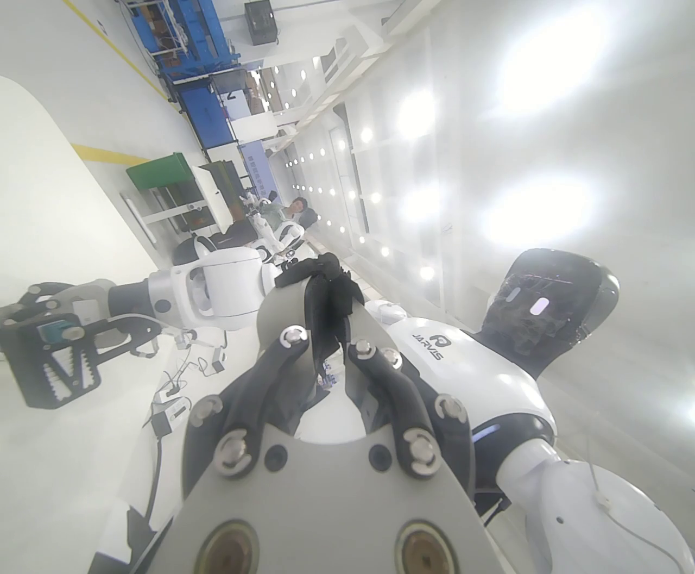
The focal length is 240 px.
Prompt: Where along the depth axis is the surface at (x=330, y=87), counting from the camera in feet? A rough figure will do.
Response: About 30 ft from the camera.

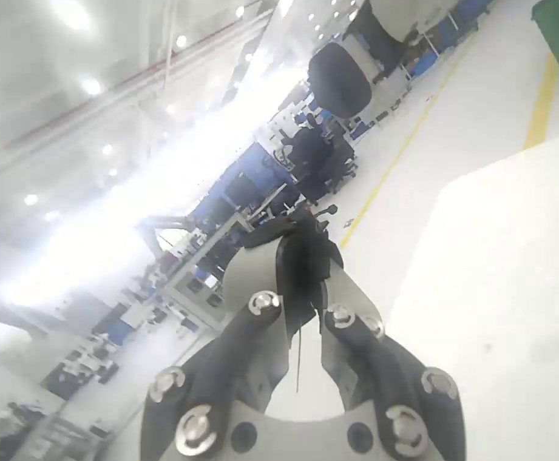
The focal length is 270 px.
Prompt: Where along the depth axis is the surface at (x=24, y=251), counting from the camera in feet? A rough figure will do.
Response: About 26 ft from the camera.

